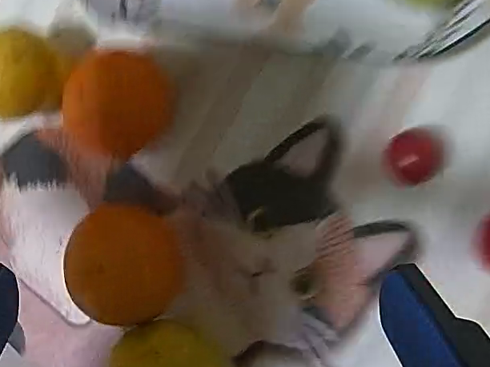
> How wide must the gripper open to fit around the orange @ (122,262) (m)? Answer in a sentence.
In reality, the orange @ (122,262) is 0.060 metres wide.
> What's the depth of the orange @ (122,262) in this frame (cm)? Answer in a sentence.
From the viewpoint of this photo, the orange @ (122,262) is 23.0 centimetres away.
